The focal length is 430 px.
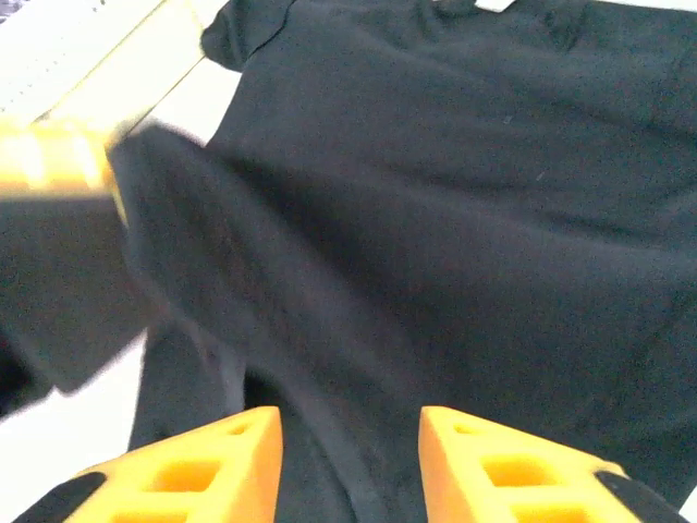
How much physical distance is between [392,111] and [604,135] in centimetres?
18.1

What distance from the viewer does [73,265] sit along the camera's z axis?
0.09m

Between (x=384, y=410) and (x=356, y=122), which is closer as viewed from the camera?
(x=384, y=410)

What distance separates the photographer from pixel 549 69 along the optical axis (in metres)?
0.38

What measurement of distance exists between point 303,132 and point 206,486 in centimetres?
39.1

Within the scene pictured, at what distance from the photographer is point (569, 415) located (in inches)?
10.07

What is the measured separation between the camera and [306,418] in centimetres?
28.6

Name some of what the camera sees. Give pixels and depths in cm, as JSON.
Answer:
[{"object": "shirt", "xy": [457, 163], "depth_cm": 36.0}]

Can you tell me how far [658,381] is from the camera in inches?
9.86

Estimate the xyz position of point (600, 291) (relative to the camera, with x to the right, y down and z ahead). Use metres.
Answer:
(0.169, 0.017, 0.284)

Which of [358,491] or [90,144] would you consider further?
[358,491]

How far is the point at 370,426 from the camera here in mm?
279

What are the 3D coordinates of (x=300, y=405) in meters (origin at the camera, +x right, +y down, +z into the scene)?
(-0.033, 0.095, 0.290)

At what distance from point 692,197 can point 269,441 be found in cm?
34.6

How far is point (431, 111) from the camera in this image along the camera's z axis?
0.39 metres

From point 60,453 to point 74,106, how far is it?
325 mm

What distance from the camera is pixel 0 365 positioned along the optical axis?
0.10 metres

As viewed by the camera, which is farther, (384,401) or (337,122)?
(337,122)
